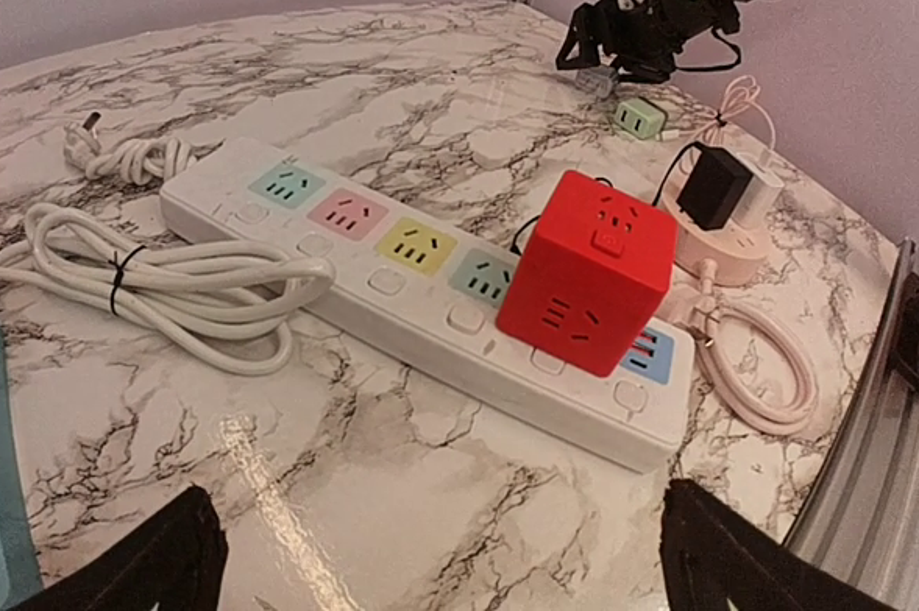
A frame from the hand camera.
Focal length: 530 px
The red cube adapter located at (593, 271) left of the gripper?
no
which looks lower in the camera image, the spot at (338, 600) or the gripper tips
In the camera image, the spot at (338, 600) appears lower than the gripper tips.
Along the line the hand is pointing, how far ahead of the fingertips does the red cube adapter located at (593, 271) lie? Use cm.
The red cube adapter located at (593, 271) is 11.3 cm ahead.
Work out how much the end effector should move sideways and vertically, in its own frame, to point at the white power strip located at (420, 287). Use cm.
To line the gripper up with the white power strip located at (420, 287) in its own frame, it should move 0.9 cm left and 3.4 cm down.
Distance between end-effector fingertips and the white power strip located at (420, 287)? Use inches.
The white power strip located at (420, 287) is 6.3 in away.
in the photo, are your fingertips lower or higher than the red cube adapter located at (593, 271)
In the photo, the fingertips appear lower than the red cube adapter located at (593, 271).
